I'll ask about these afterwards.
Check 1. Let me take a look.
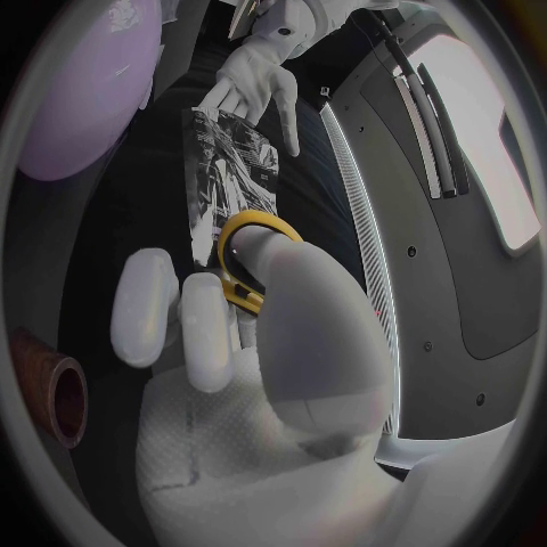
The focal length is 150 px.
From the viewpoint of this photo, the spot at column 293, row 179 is 1.050 meters away.
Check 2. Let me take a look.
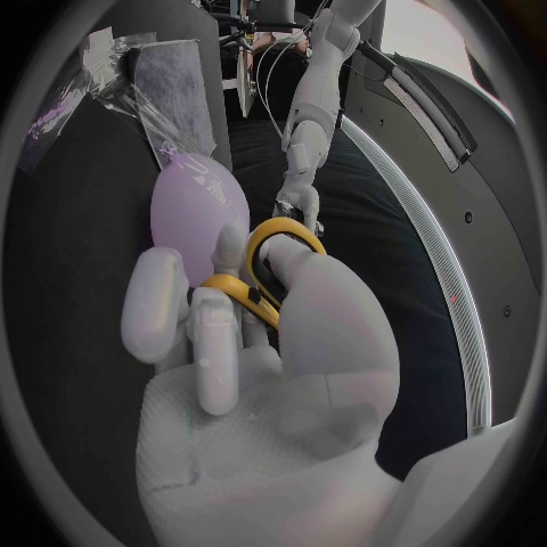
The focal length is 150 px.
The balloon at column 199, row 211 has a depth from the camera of 0.165 meters.
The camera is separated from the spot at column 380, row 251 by 0.961 meters.
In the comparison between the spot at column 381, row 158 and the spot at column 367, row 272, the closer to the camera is the spot at column 367, row 272.
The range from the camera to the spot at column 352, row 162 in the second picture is 1.493 meters.
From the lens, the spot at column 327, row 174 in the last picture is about 1.313 meters away.
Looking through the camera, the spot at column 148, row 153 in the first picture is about 0.526 meters away.
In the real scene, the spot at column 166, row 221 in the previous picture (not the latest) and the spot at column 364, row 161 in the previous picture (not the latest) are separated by 1.888 meters, point to point.
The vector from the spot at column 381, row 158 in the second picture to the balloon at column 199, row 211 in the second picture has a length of 2.131 meters.
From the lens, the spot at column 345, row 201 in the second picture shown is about 1.163 meters away.
